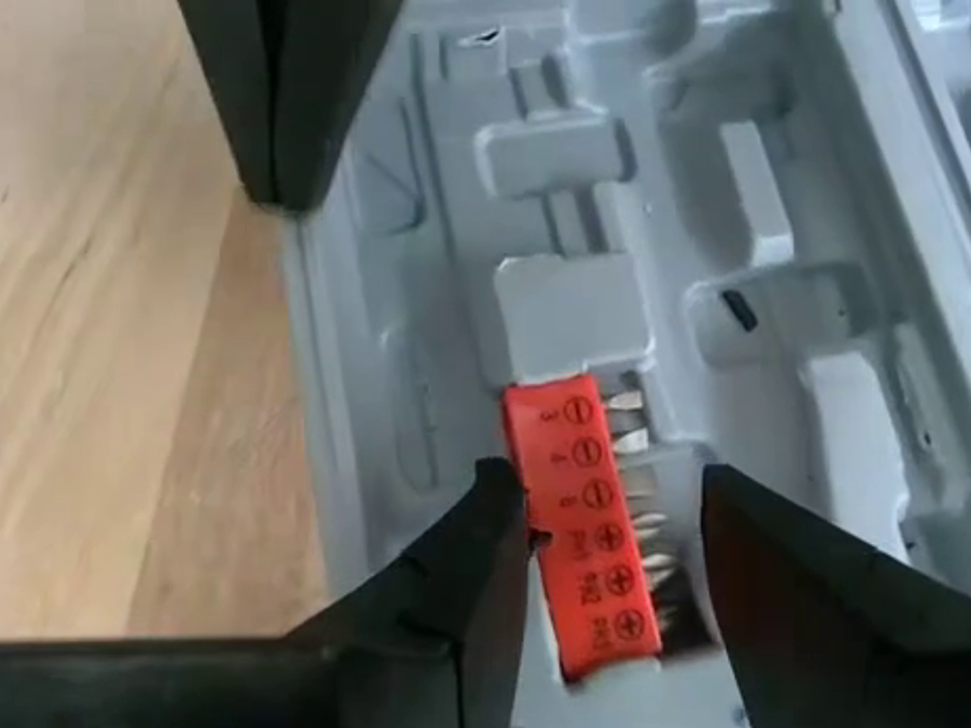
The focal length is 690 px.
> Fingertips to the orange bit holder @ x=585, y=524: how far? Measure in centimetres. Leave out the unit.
0.8
